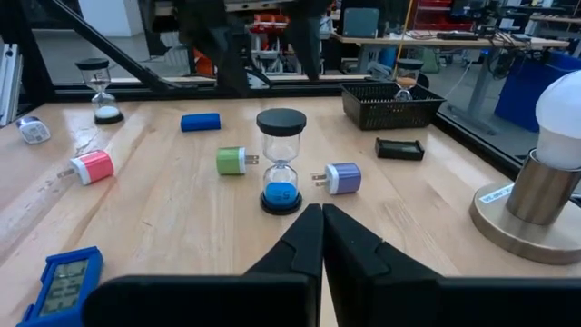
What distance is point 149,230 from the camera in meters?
0.28

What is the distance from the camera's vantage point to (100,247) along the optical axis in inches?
10.28

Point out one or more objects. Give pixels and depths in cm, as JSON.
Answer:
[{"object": "green plug", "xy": [231, 161], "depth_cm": 35.7}]

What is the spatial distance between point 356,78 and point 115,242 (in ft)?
2.17

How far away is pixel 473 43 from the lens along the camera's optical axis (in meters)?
2.19

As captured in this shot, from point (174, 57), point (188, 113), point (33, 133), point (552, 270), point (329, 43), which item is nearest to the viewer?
point (552, 270)

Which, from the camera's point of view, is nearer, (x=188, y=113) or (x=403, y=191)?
(x=403, y=191)

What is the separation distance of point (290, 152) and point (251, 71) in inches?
16.33

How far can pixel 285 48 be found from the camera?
86.44 inches

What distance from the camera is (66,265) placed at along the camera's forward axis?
8.94 inches

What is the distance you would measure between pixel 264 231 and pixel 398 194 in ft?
0.54

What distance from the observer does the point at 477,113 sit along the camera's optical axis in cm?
283.9

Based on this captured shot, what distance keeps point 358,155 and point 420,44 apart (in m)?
2.10

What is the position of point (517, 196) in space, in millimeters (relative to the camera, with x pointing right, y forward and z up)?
(214, 276, -29)

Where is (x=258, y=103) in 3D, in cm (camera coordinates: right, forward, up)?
(-7.0, 60.7, 12.9)

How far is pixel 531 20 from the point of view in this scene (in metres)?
4.41

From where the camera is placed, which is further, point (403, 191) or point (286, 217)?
point (403, 191)

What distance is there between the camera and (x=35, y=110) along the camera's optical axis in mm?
542
